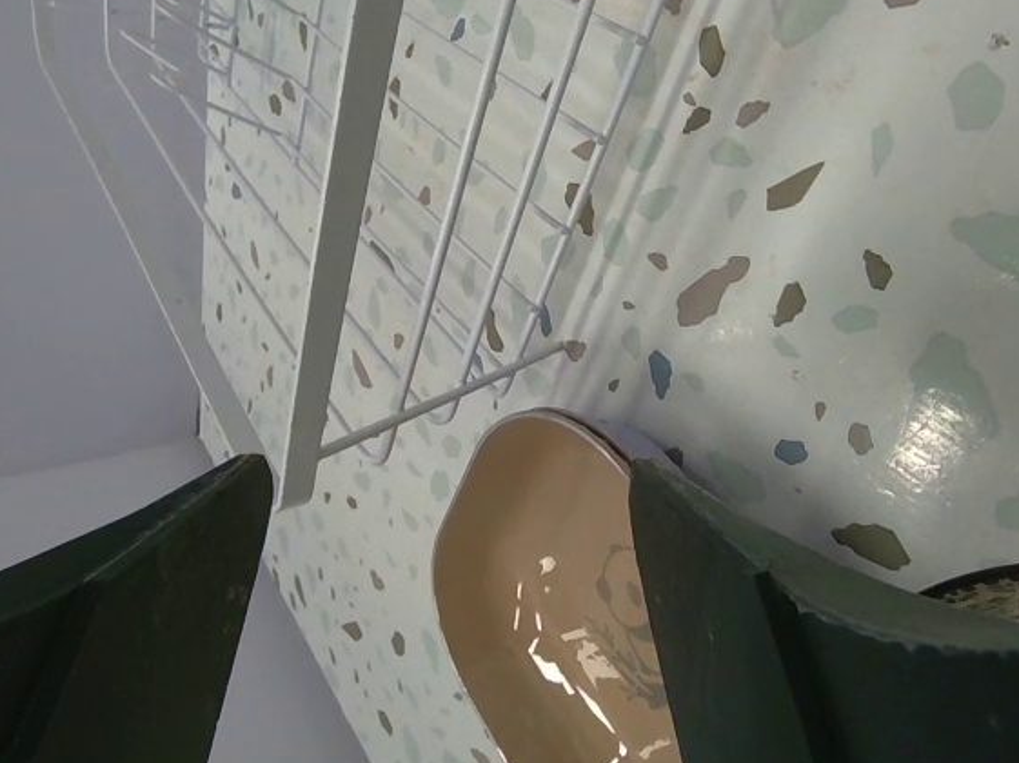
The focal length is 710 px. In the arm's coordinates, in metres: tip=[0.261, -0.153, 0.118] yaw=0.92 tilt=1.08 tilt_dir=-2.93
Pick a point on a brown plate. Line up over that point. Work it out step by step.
Brown plate: at (558, 622)
Going straight down, the gripper lands at: (750, 391)
Offset right in the image ≈ -0.067 m
Offset up in the image ≈ -0.108 m
Image right, in the arm's axes = (cos(yaw), sin(yaw)) = (cos(0.92), sin(0.92)) = (0.606, 0.796)
Image up, in the arm's axes = (-sin(yaw), cos(yaw)) = (-0.796, 0.606)
Move = offset right × image right + offset up × image up = -0.067 × (0.606, 0.796) + (-0.108) × (-0.796, 0.606) = (0.045, -0.119) m
Goal = tip + move = (0.261, -0.153) + (0.045, -0.119) = (0.306, -0.272) m
Length of the move = √(0.045² + (-0.119)²) = 0.127 m
Already lined up (within 0.02 m)? 0.127 ≥ 0.02, so no
